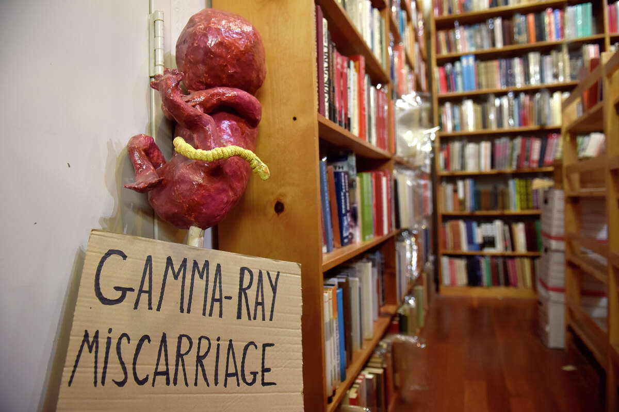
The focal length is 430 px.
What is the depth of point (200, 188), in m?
0.733
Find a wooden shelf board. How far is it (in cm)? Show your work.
Position in the image: (517, 48)
Edges: (436, 59), (603, 37)
Apparent size = √((603 - 436)² + (59 - 37)²) = 168 px
Physical size ≈ 115.7 cm
Distance from the camera = focal length × physical size / apparent size = 430 × 115.7 / 168 = 296.1 cm
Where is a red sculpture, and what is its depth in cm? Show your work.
Position in the image: (205, 120)
Edges: (179, 225), (231, 14)
Apparent size = √((231 - 179)² + (225 - 14)²) = 217 px
Physical size ≈ 39.1 cm
Distance from the camera = focal length × physical size / apparent size = 430 × 39.1 / 217 = 77.5 cm
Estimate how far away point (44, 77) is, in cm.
67.3
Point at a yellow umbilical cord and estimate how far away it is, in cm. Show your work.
Position in the image: (223, 155)
Edges: (173, 144), (267, 167)
Apparent size = √((267 - 173)² + (167 - 144)²) = 97 px
Physical size ≈ 15.9 cm
Distance from the camera = focal length × physical size / apparent size = 430 × 15.9 / 97 = 70.5 cm
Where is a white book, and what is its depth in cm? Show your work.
Position in the image: (365, 297)
Edges: (364, 260), (368, 338)
Apparent size = √((368 - 364)² + (338 - 260)²) = 78 px
Physical size ≈ 24.5 cm
Distance from the camera = focal length × physical size / apparent size = 430 × 24.5 / 78 = 135.1 cm
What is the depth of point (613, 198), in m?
1.385
